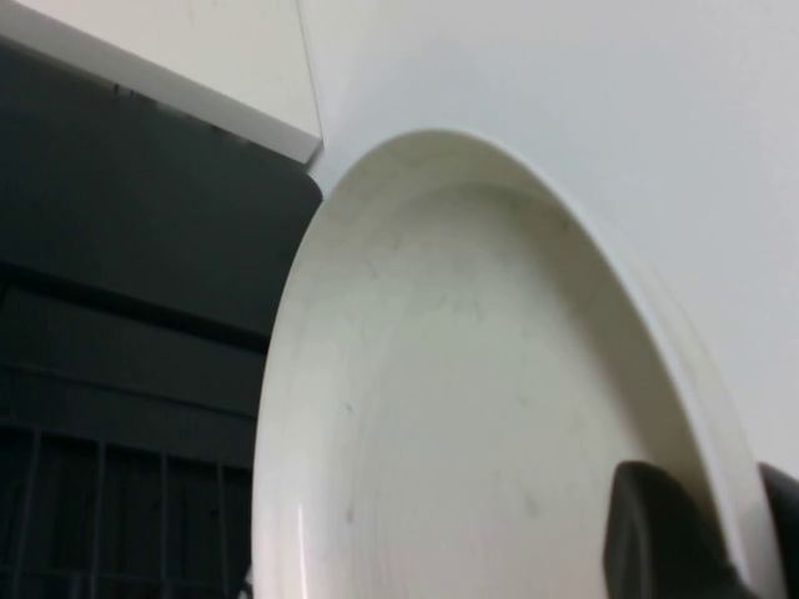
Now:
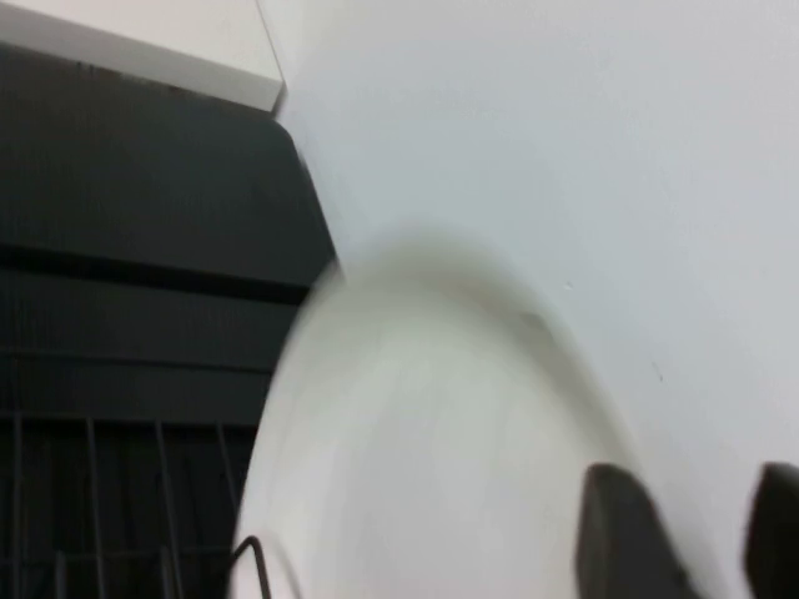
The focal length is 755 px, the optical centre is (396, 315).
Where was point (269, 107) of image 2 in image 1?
[304, 160]
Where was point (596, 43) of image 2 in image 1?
[620, 166]
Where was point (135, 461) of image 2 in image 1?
[136, 487]
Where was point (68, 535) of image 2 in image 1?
[65, 551]
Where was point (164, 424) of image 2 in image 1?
[169, 456]
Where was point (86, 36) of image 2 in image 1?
[145, 69]
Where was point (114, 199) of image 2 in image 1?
[152, 232]
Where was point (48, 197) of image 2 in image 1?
[92, 222]
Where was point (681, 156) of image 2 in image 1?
[684, 285]
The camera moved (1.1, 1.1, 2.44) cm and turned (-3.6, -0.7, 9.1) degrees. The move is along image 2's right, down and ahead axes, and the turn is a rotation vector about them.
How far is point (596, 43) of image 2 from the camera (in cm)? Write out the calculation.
Match in image 1: (620, 166)
Lens distortion: small
Corrected for the turn = (620, 166) rotated by (3.6, 0.7, -9.1) degrees = (603, 80)
Shift in y = 80 − 43 = 37 px
Pixels from centre = 80 − 315 = -235 px
Depth = (focal length × move down − pixels from centre × move ahead) / shift = (755 × 1.1 − (-235) × 2.44) / 37 = (830.5 − (-573.4)) / 37 = 1403.9 / 37 = 37.9 cm
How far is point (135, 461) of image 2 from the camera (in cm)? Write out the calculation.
Match in image 1: (136, 487)
Lens distortion: small
Corrected for the turn = (136, 487) rotated by (3.6, 0.7, -9.1) degrees = (176, 475)
Shift in x = 176 − 135 = 41 px
Pixels from centre = 176 − 396 = -220 px
Depth = (focal length × move right − pixels from centre × move ahead) / shift = (755 × 1.1 − (-220) × 2.44) / 41 = (830.5 − (-536.8)) / 41 = 1367.3 / 41 = 33.3 cm
